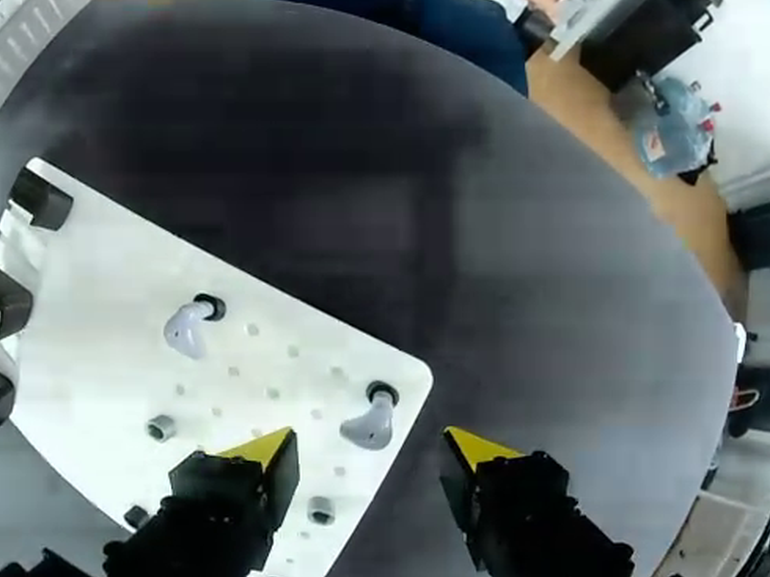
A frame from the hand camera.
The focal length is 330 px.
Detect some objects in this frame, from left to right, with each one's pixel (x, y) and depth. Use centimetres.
gray cylindrical nut: [161, 428]; 11.5 cm
gray plastic knob: [183, 330]; 9.9 cm
gray cylindrical nut: [321, 511]; 13.0 cm
gray plastic knob: [373, 429]; 10.9 cm

